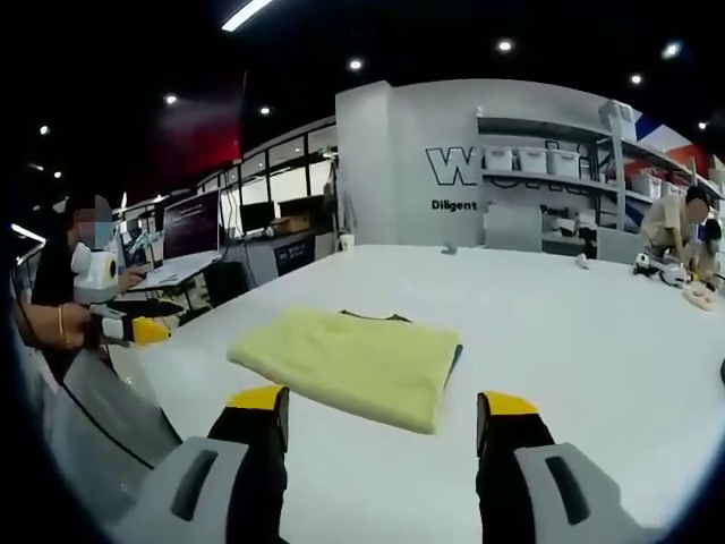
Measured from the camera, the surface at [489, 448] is fifty-nine millimetres away.
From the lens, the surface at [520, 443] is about fifty-four millimetres away.
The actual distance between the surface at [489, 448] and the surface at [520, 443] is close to eleven millimetres.
